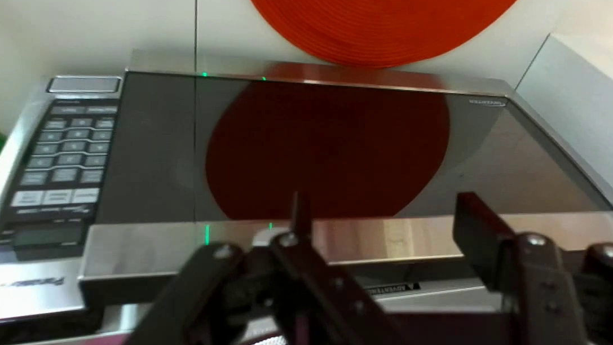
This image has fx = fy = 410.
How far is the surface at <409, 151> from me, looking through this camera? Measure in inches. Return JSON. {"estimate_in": 15.6}
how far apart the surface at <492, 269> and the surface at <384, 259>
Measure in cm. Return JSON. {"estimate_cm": 15.3}
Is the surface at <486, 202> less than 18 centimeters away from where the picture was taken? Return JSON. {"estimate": false}
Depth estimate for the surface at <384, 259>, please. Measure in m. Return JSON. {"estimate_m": 0.285}
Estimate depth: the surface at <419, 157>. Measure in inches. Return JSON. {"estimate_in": 15.4}
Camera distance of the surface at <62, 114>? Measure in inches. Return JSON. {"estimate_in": 15.4}
